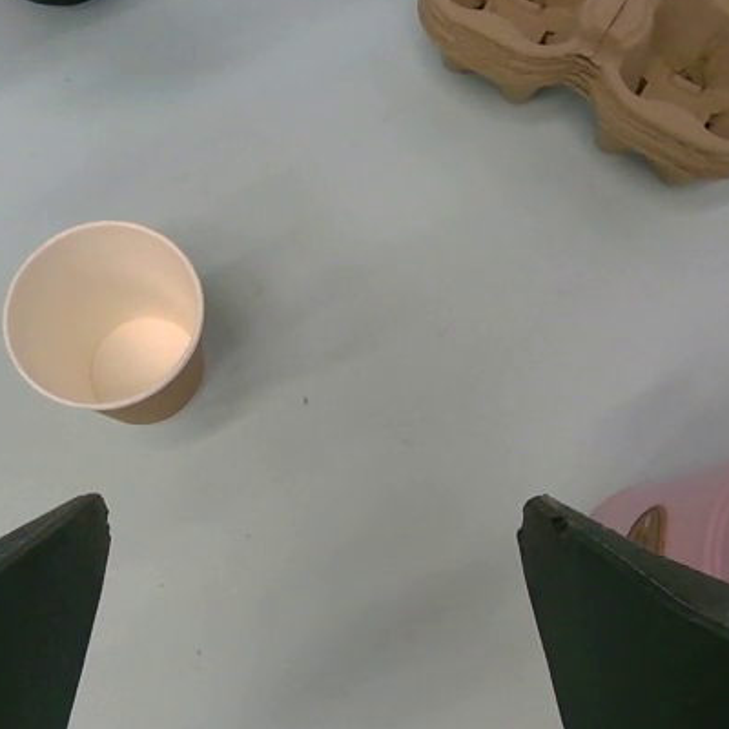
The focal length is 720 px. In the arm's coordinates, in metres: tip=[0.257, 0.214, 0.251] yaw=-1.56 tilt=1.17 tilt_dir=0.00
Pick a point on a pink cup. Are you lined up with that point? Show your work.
Pink cup: pixel (693, 516)
Spot straight below the gripper: (307, 586)
Gap right in the picture ≈ 0.142 m
Gap up in the picture ≈ 0.016 m
Picture right, in the arm's axes = (cos(yaw), sin(yaw)) = (cos(-1.56), sin(-1.56)) = (0.011, -1.000)
Picture up, in the arm's axes = (-sin(yaw), cos(yaw)) = (1.000, 0.011)
Move = gap right × picture right + gap up × picture up = 0.142 × (0.011, -1.000) + 0.016 × (1.000, 0.011) = (0.018, -0.142) m
New position = tip + move = (0.257, 0.214) + (0.018, -0.142) = (0.275, 0.072) m
Length of the move = √(0.018² + (-0.142)²) = 0.143 m
Lined up (within 0.02 m)? 0.143 ≥ 0.02, so no
